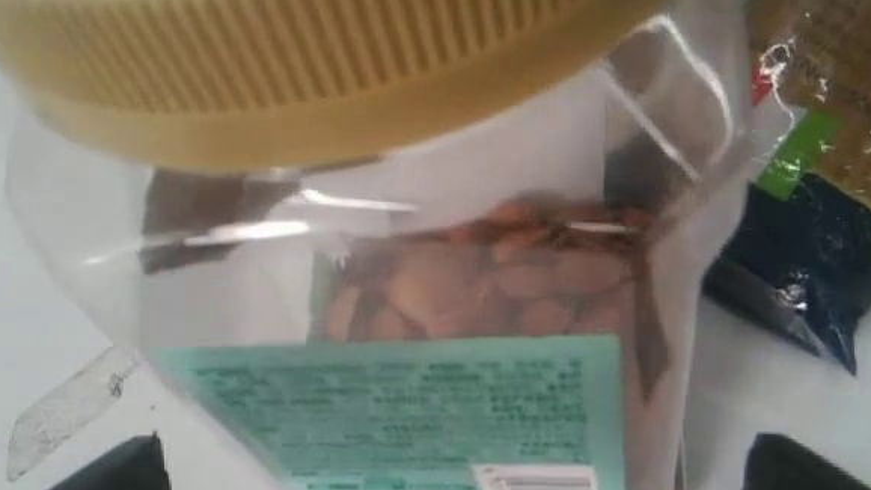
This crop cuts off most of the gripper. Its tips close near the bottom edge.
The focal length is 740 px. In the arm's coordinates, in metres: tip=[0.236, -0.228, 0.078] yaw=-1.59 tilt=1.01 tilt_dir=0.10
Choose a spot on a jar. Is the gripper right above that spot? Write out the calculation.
Jar: pixel (401, 213)
Spot straight below the gripper: (458, 487)
Error right in the image ≈ 0.001 m
Error up in the image ≈ 0.019 m
Image right, in the arm's axes = (cos(yaw), sin(yaw)) = (cos(-1.59), sin(-1.59)) = (-0.019, -1.000)
Image up, in the arm's axes = (-sin(yaw), cos(yaw)) = (1.000, -0.019)
Move = error right · image right + error up · image up = 0.001 · (-0.019, -1.000) + 0.019 · (1.000, -0.019) = (0.019, -0.001) m
Goal = tip + move = (0.236, -0.228) + (0.019, -0.001) = (0.255, -0.229) m
Distance to move = √(0.019² + (-0.001)²) = 0.019 m
Lined up (within 0.02 m)? 0.019 < 0.02, so yes
